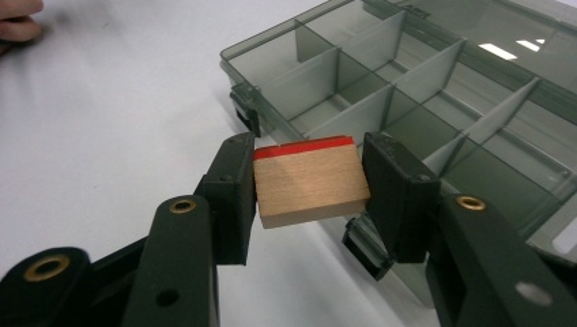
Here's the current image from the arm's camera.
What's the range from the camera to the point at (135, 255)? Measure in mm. The depth is 67mm.
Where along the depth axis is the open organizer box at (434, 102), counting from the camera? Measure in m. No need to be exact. Roughly 0.21m.
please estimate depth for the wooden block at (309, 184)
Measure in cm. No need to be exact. Depth: 10cm.
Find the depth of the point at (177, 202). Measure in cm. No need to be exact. Depth: 7cm.
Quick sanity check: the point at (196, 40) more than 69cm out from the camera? no
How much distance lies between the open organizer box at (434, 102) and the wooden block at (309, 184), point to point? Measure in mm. 162mm or so.
